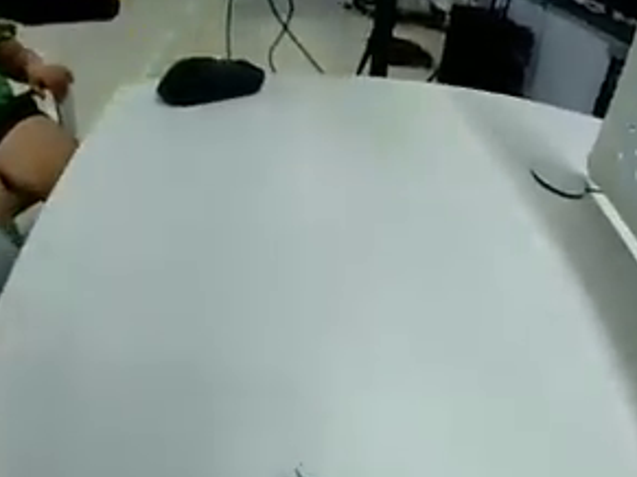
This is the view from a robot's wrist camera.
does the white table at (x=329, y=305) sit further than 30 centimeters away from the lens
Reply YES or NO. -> NO
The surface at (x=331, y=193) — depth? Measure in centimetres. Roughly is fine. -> 30
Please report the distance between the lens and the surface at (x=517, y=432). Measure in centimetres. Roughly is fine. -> 18
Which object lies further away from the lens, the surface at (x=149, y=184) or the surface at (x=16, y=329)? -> surface at (x=149, y=184)
